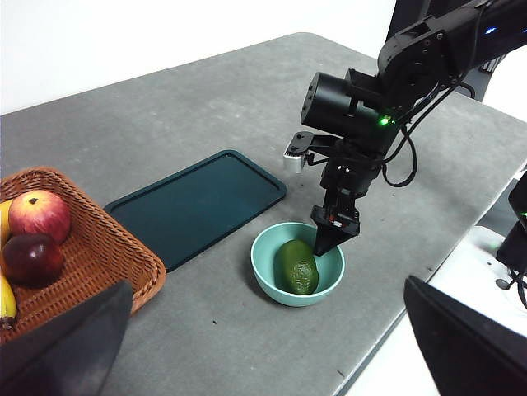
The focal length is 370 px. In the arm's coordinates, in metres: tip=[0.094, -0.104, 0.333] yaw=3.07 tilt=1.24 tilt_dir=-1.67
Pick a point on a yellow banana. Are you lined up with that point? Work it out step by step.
Yellow banana: at (8, 304)
Where the gripper would land if it went straight down: below the picture
Offset right in the picture ≈ -0.272 m
Offset up in the picture ≈ 0.167 m
Picture right, in the arm's axes = (cos(yaw), sin(yaw)) = (cos(3.07), sin(3.07)) = (-0.997, 0.072)
Picture up, in the arm's axes = (-sin(yaw), cos(yaw)) = (-0.072, -0.997)
Move = offset right × picture right + offset up × picture up = -0.272 × (-0.997, 0.072) + 0.167 × (-0.072, -0.997) = (0.259, -0.186) m
Goal = tip + move = (0.094, -0.104) + (0.259, -0.186) = (0.353, -0.290) m
Distance to move = √(0.259² + (-0.186)²) = 0.319 m
Lined up (within 0.02 m)? 0.319 ≥ 0.02, so no
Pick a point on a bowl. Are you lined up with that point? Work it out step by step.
Bowl: at (273, 237)
Where the gripper would land if it went straight down: below the picture
Offset right in the picture ≈ 0.021 m
Offset up in the picture ≈ 0.291 m
Picture right, in the arm's axes = (cos(yaw), sin(yaw)) = (cos(3.07), sin(3.07)) = (-0.997, 0.072)
Picture up, in the arm's axes = (-sin(yaw), cos(yaw)) = (-0.072, -0.997)
Move = offset right × picture right + offset up × picture up = 0.021 × (-0.997, 0.072) + 0.291 × (-0.072, -0.997) = (-0.042, -0.289) m
Goal = tip + move = (0.094, -0.104) + (-0.042, -0.289) = (0.052, -0.393) m
Distance to move = √((-0.042)² + (-0.289)²) = 0.292 m
Lined up (within 0.02 m)? 0.292 ≥ 0.02, so no
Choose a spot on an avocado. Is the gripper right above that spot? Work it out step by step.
Avocado: at (297, 264)
Where the gripper would land if it went straight down: below the picture
Offset right in the picture ≈ 0.052 m
Offset up in the picture ≈ 0.244 m
Picture right, in the arm's axes = (cos(yaw), sin(yaw)) = (cos(3.07), sin(3.07)) = (-0.997, 0.072)
Picture up, in the arm's axes = (-sin(yaw), cos(yaw)) = (-0.072, -0.997)
Move = offset right × picture right + offset up × picture up = 0.052 × (-0.997, 0.072) + 0.244 × (-0.072, -0.997) = (-0.069, -0.240) m
Goal = tip + move = (0.094, -0.104) + (-0.069, -0.240) = (0.025, -0.344) m
Distance to move = √((-0.069)² + (-0.240)²) = 0.250 m
Lined up (within 0.02 m)? 0.250 ≥ 0.02, so no
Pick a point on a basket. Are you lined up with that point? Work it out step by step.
Basket: at (103, 255)
Where the gripper would land if it went straight down: below the picture
Offset right in the picture ≈ -0.203 m
Offset up in the picture ≈ 0.258 m
Picture right, in the arm's axes = (cos(yaw), sin(yaw)) = (cos(3.07), sin(3.07)) = (-0.997, 0.072)
Picture up, in the arm's axes = (-sin(yaw), cos(yaw)) = (-0.072, -0.997)
Move = offset right × picture right + offset up × picture up = -0.203 × (-0.997, 0.072) + 0.258 × (-0.072, -0.997) = (0.184, -0.272) m
Goal = tip + move = (0.094, -0.104) + (0.184, -0.272) = (0.278, -0.376) m
Distance to move = √(0.184² + (-0.272)²) = 0.328 m
Lined up (within 0.02 m)? 0.328 ≥ 0.02, so no
